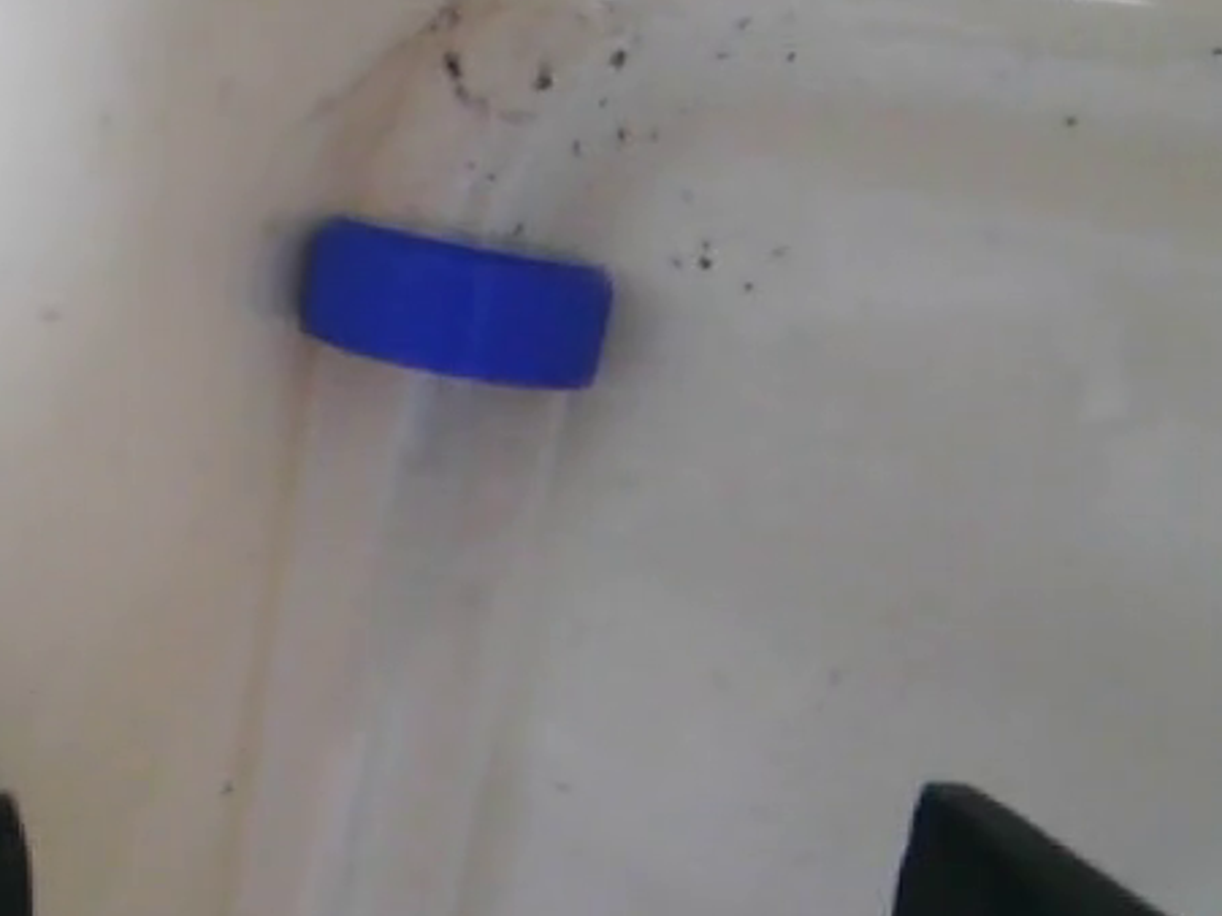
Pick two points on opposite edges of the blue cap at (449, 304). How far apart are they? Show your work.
Physical size ≈ 1.3 cm
Edges: (436, 376), (462, 243)
Size in pixels = √((462 − 436)² + (376 − 243)²) = 136 px
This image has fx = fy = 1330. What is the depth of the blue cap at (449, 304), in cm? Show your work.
Depth = focal length × physical size ÷ size in pixels = 1330 × 1.3 ÷ 136 = 12.7 cm
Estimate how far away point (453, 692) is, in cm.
16.4
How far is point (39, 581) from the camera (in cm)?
12.0
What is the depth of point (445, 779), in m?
0.17
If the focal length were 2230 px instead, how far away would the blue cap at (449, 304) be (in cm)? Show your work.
Depth = focal length × physical size ÷ size in pixels = 2230 × 1.3 ÷ 136 = 21.3 cm
